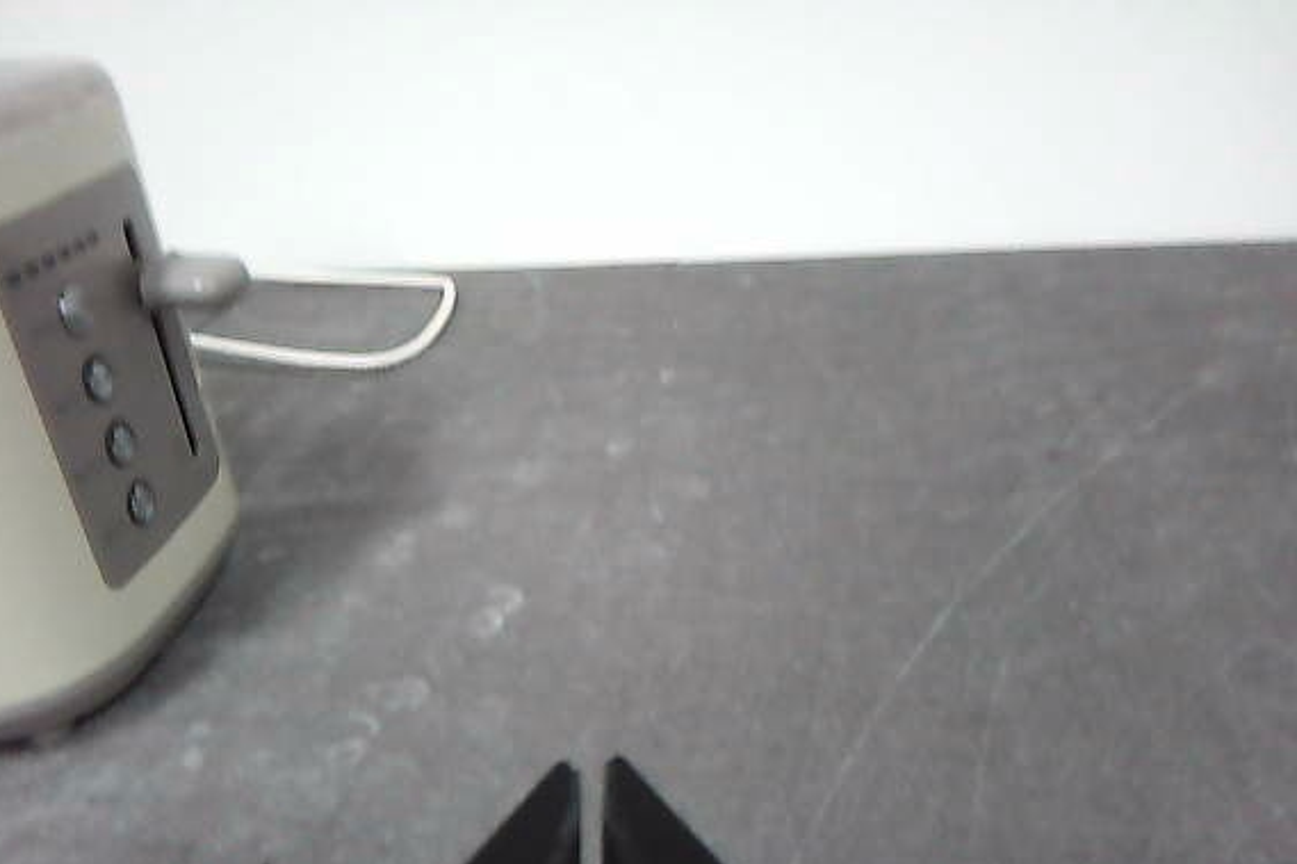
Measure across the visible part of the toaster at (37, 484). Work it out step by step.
True span ≈ 19.7 cm
Edge pixels: (37, 62), (37, 730)
Span in pixels = 730 − 62 = 668 px
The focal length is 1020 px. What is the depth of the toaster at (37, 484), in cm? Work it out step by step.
Depth = focal length × true span / span in pixels = 1020 × 19.7 / 668 = 30.1 cm
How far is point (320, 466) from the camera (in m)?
0.482
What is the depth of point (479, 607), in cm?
37.6
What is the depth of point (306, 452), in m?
0.495
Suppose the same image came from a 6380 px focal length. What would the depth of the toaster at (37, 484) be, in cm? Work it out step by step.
Depth = focal length × true span / span in pixels = 6380 × 19.7 / 668 = 188.2 cm
